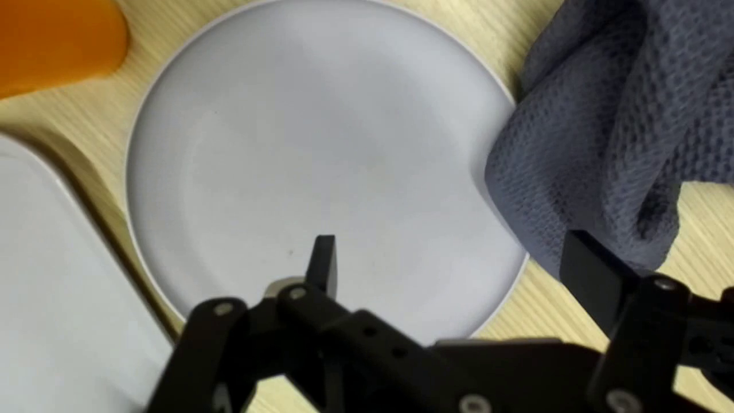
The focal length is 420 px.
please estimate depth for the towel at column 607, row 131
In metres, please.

About 0.218 m

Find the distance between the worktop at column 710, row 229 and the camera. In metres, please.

About 0.287 m

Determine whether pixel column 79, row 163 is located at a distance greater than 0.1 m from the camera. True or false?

True

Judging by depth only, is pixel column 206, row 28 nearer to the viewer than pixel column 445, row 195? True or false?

True

